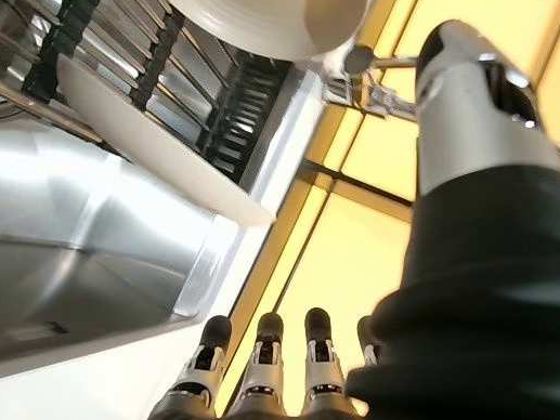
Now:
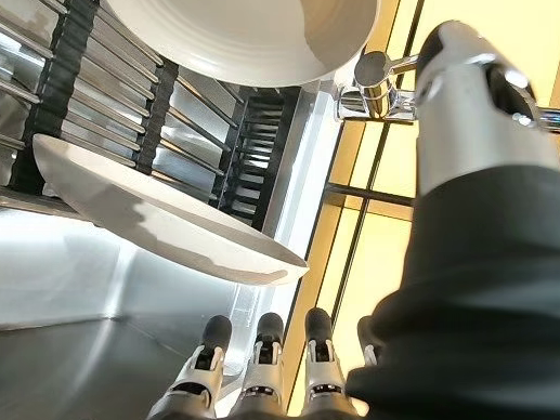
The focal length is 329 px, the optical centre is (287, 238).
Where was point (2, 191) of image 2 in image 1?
[27, 94]
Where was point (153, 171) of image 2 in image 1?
[146, 111]
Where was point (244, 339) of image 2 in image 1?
[204, 284]
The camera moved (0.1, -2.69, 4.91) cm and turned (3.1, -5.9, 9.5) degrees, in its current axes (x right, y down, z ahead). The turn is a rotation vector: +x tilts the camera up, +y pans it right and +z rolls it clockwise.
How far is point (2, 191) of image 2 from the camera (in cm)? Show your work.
Match in image 1: (27, 94)
Lens distortion: small
Corrected for the turn = (27, 94) rotated by (-3.1, 5.9, -9.5) degrees = (65, 162)
Shift in x = 65 - 2 = 63 px
Pixels from centre = 65 - 287 = -222 px
Depth = (focal length * move right - pixels from centre * move ahead) / shift = (329 * 0.1 - (-222) * 4.91) / 63 = (32.9 - (-1090.02)) / 63 = 1122.92 / 63 = 17.8 cm
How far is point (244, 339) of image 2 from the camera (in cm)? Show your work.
Match in image 1: (204, 284)
Lens distortion: small
Corrected for the turn = (204, 284) rotated by (-3.1, 5.9, -9.5) degrees = (248, 311)
Shift in y = 311 - 339 = -28 px
Pixels from centre = 311 - 238 = 73 px
Depth = (focal length * move down - pixels from centre * move ahead) / shift = (329 * (-2.69) - 73 * 4.91) / (-28) = (-885.01 - 358.43) / (-28) = -1243.44 / (-28) = 44.4 cm
